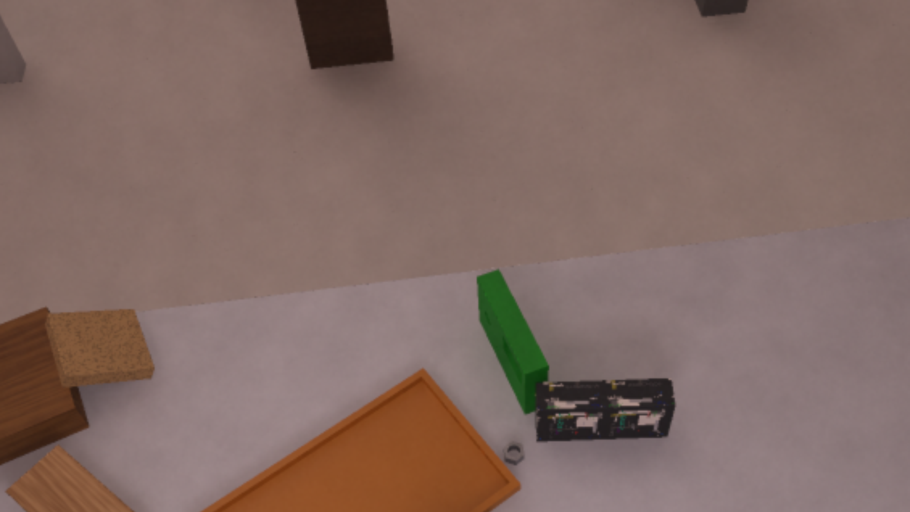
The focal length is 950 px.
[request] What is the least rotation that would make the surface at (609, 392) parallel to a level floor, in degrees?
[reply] 0
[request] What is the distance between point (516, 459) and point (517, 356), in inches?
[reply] 4.0
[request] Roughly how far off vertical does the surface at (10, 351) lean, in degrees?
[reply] 90
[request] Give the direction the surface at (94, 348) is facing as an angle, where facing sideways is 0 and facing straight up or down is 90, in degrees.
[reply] 60
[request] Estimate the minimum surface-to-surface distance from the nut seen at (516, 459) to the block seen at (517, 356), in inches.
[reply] 1.4
